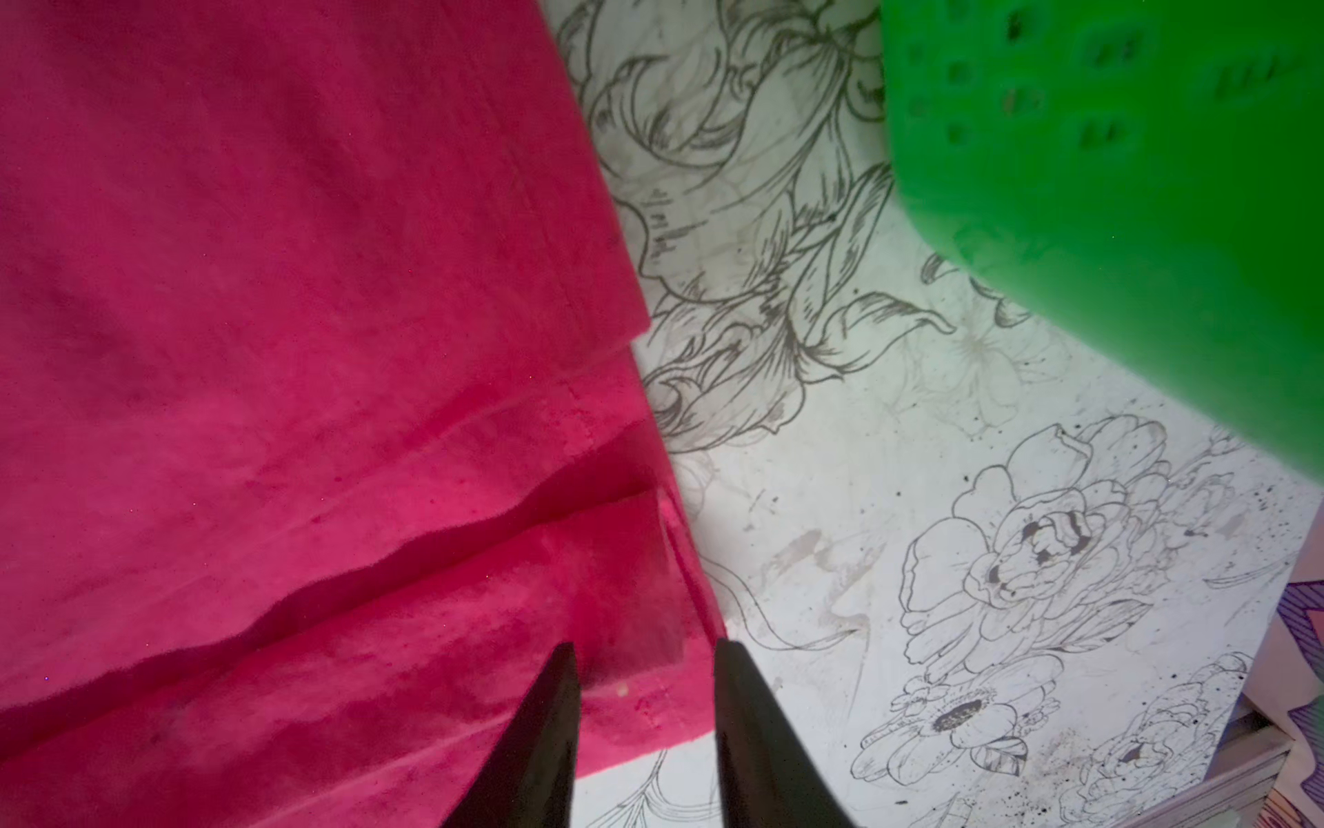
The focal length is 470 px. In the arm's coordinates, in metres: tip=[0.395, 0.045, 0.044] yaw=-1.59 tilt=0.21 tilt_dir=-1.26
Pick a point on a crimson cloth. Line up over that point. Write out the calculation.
Crimson cloth: at (337, 487)
Where the gripper would land: (646, 634)
Gap right in the image ≈ -0.063 m
Gap up in the image ≈ 0.032 m
Image right, in the arm's axes = (cos(yaw), sin(yaw)) = (cos(-1.59), sin(-1.59)) = (-0.019, -1.000)
Image up, in the arm's axes = (-sin(yaw), cos(yaw)) = (1.000, -0.019)
Move = gap right * image right + gap up * image up = -0.063 * (-0.019, -1.000) + 0.032 * (1.000, -0.019) = (0.033, 0.062) m
Goal = tip + move = (0.395, 0.045) + (0.033, 0.062) = (0.428, 0.107) m
Distance to move = sqrt(0.033^2 + 0.062^2) = 0.070 m
Lined up before moving (within 0.02 m)? 0.070 >= 0.02, so no
